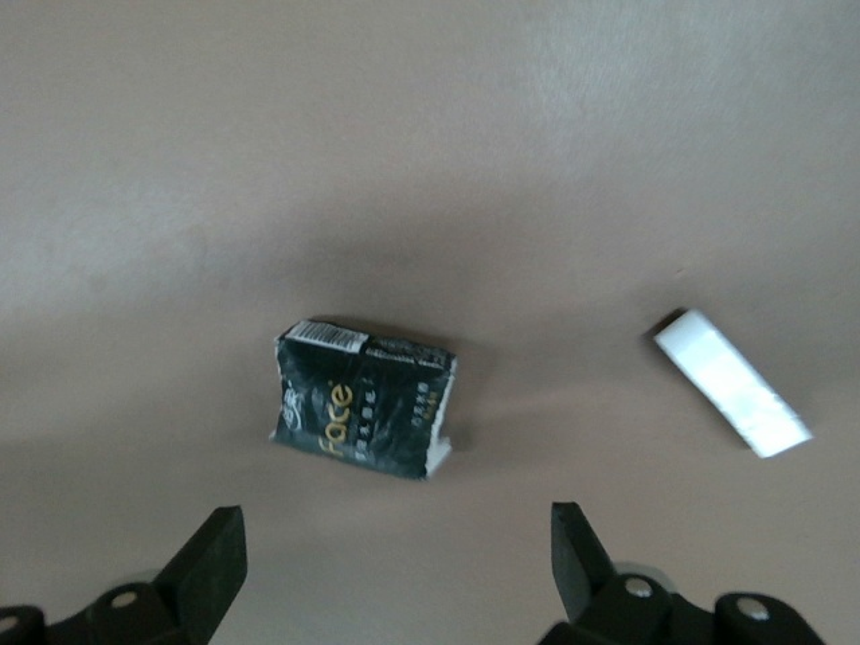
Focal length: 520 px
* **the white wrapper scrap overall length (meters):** 0.07
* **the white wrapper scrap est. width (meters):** 0.02
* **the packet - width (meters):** 0.07
